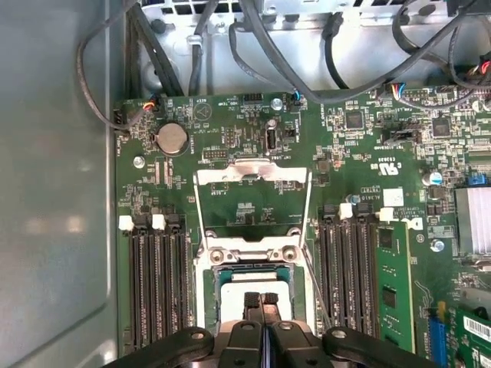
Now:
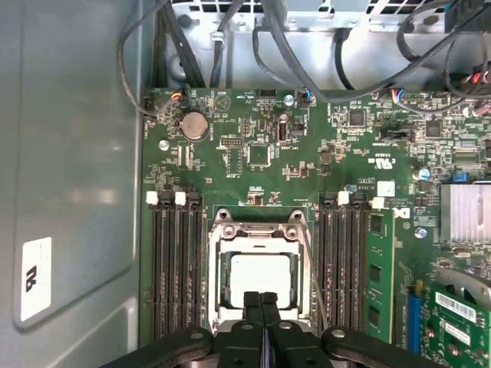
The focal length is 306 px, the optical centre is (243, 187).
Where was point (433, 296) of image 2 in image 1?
[460, 321]
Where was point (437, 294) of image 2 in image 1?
[466, 319]
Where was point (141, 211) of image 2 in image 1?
[116, 239]
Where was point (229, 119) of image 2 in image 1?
[210, 129]
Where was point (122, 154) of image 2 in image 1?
[91, 175]
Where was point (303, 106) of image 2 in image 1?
[293, 110]
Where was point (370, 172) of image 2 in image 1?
[374, 180]
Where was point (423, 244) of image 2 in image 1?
[441, 259]
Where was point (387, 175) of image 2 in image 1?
[393, 181]
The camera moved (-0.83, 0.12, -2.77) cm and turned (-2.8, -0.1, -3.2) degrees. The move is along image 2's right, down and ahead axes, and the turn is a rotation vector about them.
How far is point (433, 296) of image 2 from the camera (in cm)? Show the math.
Same point in image 1: (460, 321)
Lens distortion: small
Without the rotation = (460, 321) rotated by (2.8, 0.1, 3.2) degrees = (449, 315)
Disparity in y = 315 − 296 = 19 px
Pixels from centre = 315 − 187 = 128 px
Depth = (focal length × move down − pixels from centre × move ahead) ÷ disparity = (306 × 0.12 − 128 × (-2.77)) ÷ 19 = (36.72 − (-354.56)) ÷ 19 = 391.28 ÷ 19 = 20.6 cm
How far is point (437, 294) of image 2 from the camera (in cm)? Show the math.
Same point in image 1: (466, 319)
Lens distortion: small
Without the rotation = (466, 319) rotated by (2.8, 0.1, 3.2) degrees = (455, 314)
Disparity in y = 314 − 294 = 20 px
Pixels from centre = 314 − 187 = 127 px
Depth = (focal length × move down − pixels from centre × move ahead) ÷ disparity = (306 × 0.12 − 127 × (-2.77)) ÷ 20 = (36.72 − (-351.79)) ÷ 20 = 388.51 ÷ 20 = 19.4 cm
